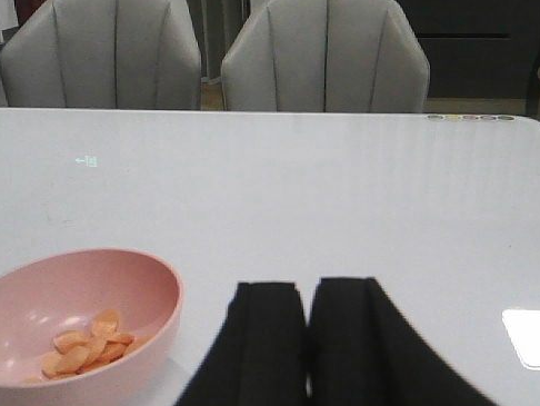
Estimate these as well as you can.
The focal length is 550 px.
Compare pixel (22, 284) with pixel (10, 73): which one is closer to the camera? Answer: pixel (22, 284)
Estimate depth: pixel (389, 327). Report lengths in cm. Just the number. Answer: 9.6
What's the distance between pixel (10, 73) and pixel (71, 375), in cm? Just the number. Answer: 113.6
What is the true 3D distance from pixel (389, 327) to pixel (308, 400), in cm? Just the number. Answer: 1.9
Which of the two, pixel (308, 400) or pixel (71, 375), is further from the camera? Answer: pixel (71, 375)
